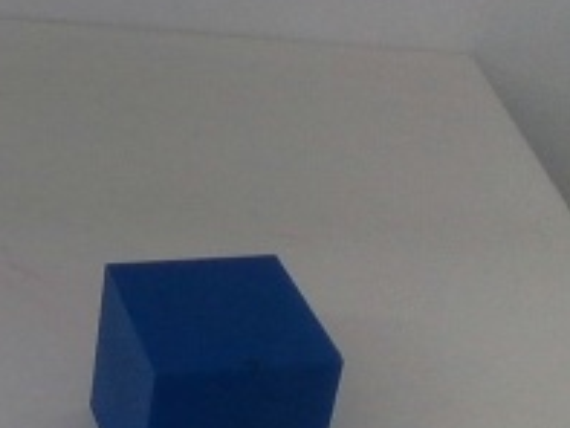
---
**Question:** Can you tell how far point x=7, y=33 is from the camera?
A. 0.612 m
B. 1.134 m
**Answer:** A

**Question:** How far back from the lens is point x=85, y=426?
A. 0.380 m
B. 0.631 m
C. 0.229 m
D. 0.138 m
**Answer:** A

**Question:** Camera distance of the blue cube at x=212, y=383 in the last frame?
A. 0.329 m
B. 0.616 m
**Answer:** A

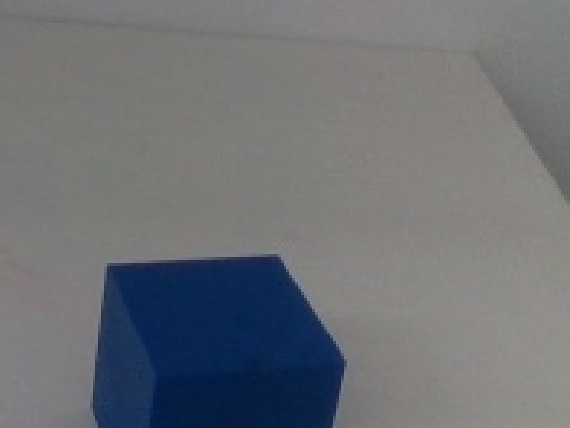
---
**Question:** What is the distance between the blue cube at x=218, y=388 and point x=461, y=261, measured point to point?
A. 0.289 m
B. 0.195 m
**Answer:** B

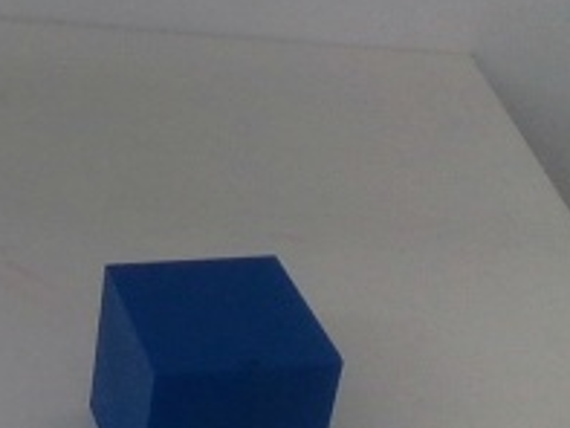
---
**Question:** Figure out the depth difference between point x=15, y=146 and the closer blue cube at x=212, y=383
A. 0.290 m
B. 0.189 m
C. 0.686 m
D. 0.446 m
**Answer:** B

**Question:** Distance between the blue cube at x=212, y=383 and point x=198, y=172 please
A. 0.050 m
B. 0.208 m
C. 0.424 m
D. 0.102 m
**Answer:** B

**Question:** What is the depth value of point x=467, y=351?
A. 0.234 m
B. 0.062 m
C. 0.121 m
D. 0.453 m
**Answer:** D

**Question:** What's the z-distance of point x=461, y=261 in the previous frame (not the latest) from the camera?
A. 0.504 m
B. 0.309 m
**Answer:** A

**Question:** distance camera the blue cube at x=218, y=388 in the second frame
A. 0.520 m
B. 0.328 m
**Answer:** B

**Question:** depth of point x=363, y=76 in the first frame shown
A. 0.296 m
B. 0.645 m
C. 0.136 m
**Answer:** B

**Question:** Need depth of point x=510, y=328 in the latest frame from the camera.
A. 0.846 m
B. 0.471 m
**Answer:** B

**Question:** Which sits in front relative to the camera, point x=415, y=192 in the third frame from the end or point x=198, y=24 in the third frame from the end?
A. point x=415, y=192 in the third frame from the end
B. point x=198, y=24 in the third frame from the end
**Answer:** A

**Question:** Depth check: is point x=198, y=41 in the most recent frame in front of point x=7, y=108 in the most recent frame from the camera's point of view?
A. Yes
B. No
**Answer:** B

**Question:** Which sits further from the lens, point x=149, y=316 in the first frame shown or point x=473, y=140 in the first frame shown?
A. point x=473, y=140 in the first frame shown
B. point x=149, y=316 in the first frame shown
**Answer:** A

